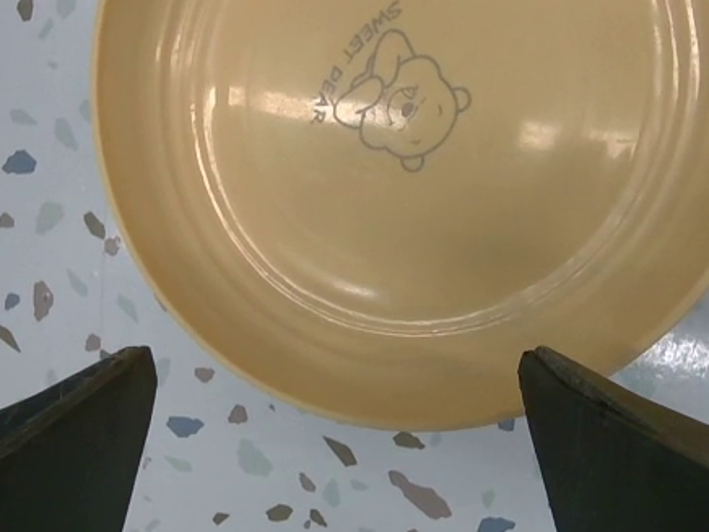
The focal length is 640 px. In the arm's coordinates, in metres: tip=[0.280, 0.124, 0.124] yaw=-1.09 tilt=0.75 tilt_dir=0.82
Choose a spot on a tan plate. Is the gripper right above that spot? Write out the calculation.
Tan plate: at (426, 132)
Going straight down, the gripper lands at: (393, 306)
Offset right in the picture ≈ 0.009 m
Offset up in the picture ≈ 0.055 m
Picture right, in the arm's axes = (cos(yaw), sin(yaw)) = (cos(-1.09), sin(-1.09)) = (0.462, -0.887)
Picture up, in the arm's axes = (-sin(yaw), cos(yaw)) = (0.887, 0.462)
Move = offset right * picture right + offset up * picture up = 0.009 * (0.462, -0.887) + 0.055 * (0.887, 0.462) = (0.053, 0.017) m
New position = tip + move = (0.280, 0.124) + (0.053, 0.017) = (0.333, 0.141) m
Distance to move = sqrt(0.053^2 + 0.017^2) = 0.056 m
Lined up (within 0.02 m)? 0.056 >= 0.02, so no
